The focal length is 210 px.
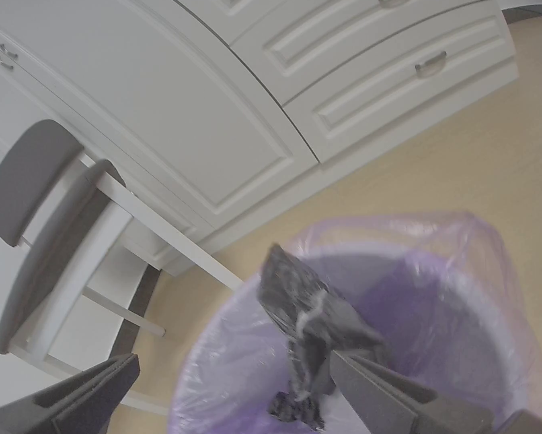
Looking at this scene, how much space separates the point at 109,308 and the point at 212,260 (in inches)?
20.20

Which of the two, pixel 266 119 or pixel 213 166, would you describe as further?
pixel 213 166

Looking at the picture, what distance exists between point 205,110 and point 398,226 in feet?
1.650

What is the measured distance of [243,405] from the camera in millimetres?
144

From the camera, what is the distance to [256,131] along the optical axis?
527mm

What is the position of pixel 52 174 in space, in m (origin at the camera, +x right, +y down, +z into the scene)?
(-0.602, -0.154, 0.394)

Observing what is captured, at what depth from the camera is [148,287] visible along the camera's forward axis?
0.940 m

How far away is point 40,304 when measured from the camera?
0.170 meters

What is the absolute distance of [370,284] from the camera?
0.141 meters

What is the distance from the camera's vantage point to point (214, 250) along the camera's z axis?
0.795 m

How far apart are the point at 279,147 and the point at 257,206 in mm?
204

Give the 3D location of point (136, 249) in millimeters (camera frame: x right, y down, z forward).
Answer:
(-565, 121, 754)

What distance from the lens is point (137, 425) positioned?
0.351 meters

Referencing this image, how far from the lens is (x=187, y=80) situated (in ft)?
1.426

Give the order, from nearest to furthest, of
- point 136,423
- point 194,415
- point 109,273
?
1. point 194,415
2. point 136,423
3. point 109,273

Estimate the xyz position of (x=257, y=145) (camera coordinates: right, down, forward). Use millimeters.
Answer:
(-32, -190, 549)

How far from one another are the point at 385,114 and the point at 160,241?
0.848 metres

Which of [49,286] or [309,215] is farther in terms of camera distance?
[309,215]

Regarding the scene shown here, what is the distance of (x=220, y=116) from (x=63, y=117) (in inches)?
19.41

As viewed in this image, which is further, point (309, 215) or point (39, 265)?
point (309, 215)

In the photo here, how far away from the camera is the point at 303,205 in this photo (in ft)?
2.145

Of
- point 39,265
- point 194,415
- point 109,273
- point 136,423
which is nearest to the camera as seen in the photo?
point 194,415

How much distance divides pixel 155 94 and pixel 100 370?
58.2cm
